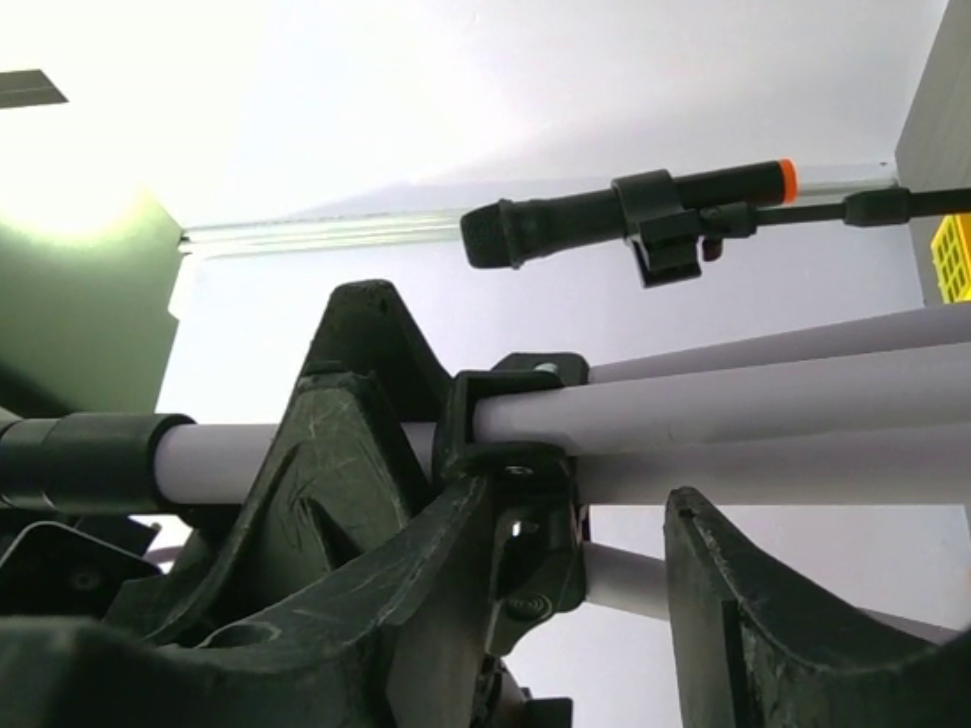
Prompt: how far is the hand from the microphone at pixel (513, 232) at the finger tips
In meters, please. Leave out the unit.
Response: 0.403

